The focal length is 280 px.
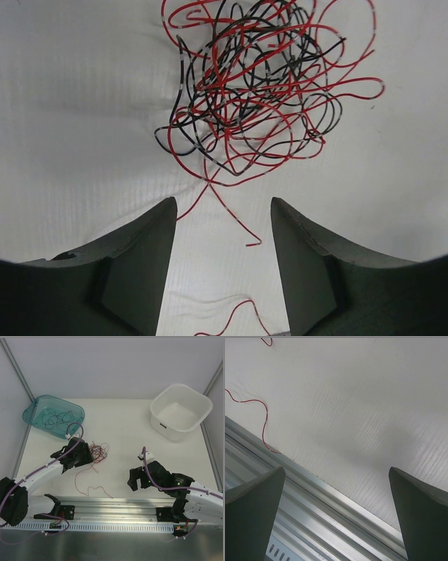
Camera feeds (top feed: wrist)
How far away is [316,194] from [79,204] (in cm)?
19.7

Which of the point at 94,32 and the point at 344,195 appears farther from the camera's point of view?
the point at 344,195

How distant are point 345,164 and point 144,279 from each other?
0.22 metres

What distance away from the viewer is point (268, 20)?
0.607 ft

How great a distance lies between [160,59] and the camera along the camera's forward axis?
0.17m

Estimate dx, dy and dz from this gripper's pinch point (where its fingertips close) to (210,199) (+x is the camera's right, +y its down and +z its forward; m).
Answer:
(-0.003, 0.005, 0.067)

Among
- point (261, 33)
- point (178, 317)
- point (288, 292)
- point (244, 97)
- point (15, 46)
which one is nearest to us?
point (288, 292)

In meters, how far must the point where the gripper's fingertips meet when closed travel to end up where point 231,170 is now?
0.07

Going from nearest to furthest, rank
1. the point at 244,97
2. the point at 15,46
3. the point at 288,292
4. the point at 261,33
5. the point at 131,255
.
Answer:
the point at 131,255 → the point at 288,292 → the point at 15,46 → the point at 261,33 → the point at 244,97

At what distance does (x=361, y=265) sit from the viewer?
5.9 cm

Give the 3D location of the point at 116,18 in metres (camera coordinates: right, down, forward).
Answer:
(-0.058, -0.091, 0.160)

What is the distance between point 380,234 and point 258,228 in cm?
16.0

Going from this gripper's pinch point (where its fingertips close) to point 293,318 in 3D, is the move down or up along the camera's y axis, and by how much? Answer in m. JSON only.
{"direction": "down", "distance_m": 0.038}

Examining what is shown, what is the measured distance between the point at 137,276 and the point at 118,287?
1.5cm

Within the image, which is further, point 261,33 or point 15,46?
point 261,33

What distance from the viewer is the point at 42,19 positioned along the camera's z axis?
150mm

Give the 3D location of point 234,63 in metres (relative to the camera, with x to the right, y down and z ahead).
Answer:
(0.012, -0.074, 0.184)

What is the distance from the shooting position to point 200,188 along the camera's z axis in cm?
21.1

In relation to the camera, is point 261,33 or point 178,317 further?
point 178,317

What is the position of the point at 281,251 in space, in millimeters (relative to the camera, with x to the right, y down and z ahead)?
(29, 36, 122)

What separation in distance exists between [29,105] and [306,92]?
0.628 ft

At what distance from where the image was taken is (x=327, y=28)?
0.20 meters

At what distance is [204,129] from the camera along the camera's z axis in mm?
198

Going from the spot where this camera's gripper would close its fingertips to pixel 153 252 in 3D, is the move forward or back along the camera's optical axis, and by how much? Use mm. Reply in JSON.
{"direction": "back", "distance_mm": 45}

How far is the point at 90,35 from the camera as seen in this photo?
159 millimetres

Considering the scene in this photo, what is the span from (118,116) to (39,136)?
47 mm

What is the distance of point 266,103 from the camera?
204 mm
